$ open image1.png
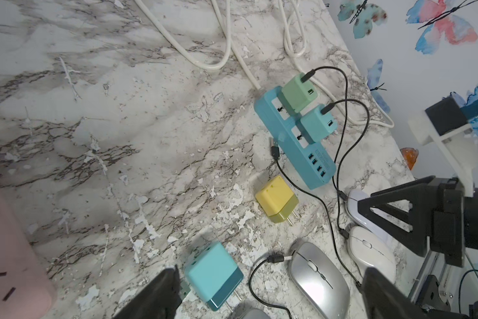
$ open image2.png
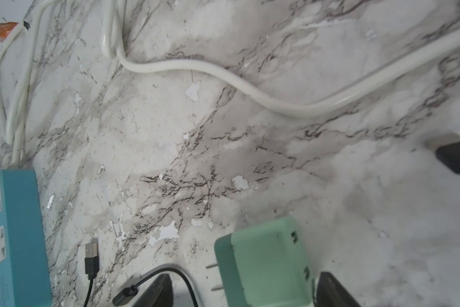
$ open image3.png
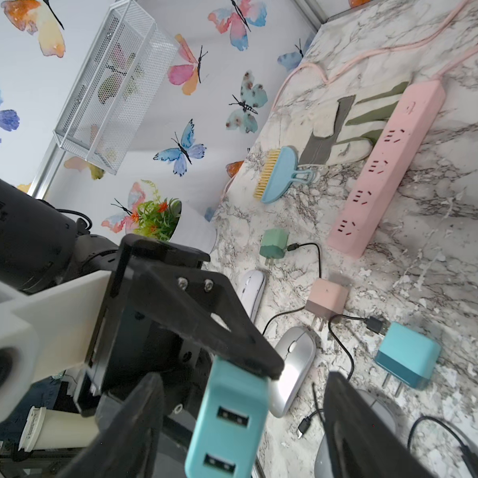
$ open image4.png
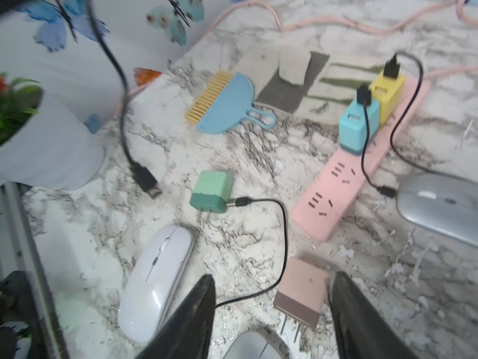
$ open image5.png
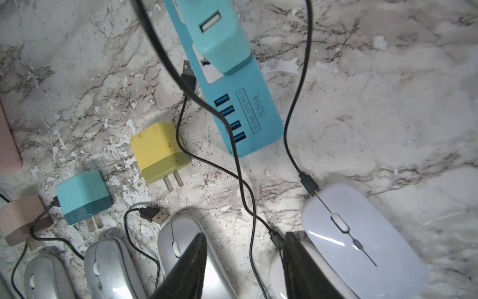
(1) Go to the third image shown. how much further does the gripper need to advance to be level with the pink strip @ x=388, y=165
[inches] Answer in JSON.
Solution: {"value_in": 11}
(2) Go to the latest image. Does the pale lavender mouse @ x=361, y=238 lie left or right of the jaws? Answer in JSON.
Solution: {"value": "right"}
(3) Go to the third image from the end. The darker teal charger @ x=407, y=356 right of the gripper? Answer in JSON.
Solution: {"value": true}
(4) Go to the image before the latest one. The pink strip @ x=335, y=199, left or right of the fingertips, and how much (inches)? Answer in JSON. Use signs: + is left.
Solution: {"left_in": -3}
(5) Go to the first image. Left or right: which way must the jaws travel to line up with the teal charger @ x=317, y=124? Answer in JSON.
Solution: {"value": "right"}
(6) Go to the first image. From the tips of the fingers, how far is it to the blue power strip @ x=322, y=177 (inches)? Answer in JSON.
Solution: {"value_in": 10}
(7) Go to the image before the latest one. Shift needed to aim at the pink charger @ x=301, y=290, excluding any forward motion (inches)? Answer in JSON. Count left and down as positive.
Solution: {"left_in": -1, "down_in": 4}
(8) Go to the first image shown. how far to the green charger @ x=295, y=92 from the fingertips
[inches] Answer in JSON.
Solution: {"value_in": 10}
